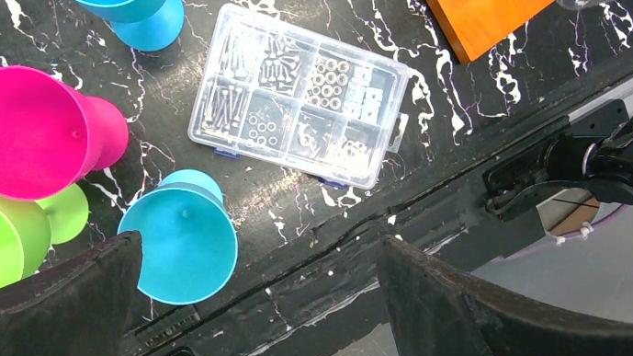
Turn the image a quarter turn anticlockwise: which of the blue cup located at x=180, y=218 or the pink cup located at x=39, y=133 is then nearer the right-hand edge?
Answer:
the blue cup
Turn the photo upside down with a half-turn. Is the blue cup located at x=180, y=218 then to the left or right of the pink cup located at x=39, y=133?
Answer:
left
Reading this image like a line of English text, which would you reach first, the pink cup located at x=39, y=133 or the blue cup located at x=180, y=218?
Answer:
the pink cup
